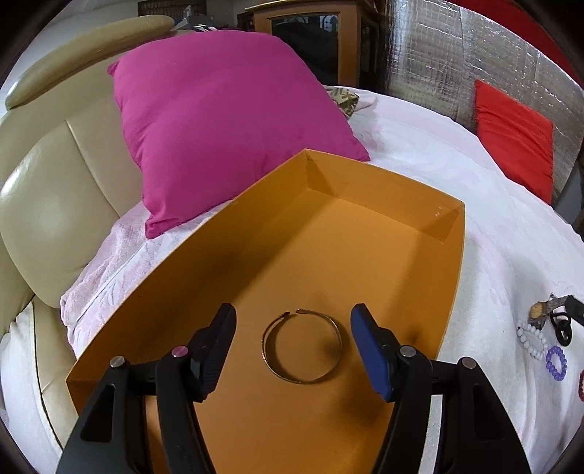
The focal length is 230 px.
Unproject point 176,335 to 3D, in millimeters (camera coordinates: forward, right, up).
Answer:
(174, -105, -77)

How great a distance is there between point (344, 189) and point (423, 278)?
14.1 cm

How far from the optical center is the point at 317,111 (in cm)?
30.7

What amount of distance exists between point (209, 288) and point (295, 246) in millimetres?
96

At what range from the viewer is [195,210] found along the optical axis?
0.885 ft

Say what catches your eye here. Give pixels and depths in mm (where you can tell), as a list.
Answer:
- thin gold bangle (302,346)
- orange box (420,215): 221 mm
- cream headboard (47,197)
- wooden cabinet (310,37)
- magenta pillow (219,120): 229 mm

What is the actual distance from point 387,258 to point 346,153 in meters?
0.219

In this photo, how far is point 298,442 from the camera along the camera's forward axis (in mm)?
114

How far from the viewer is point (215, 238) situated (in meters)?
0.197

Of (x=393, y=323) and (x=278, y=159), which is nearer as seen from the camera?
(x=393, y=323)

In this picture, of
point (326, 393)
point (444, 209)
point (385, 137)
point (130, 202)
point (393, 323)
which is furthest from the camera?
point (385, 137)

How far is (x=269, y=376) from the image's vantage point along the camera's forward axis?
14.9 cm

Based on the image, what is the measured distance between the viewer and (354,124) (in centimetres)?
43.8

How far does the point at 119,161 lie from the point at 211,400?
35.0 centimetres

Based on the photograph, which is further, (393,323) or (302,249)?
(302,249)

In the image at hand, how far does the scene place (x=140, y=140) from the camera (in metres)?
0.213

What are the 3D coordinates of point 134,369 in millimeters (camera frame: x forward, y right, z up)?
(61, -60, -45)

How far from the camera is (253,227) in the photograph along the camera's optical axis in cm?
23.7
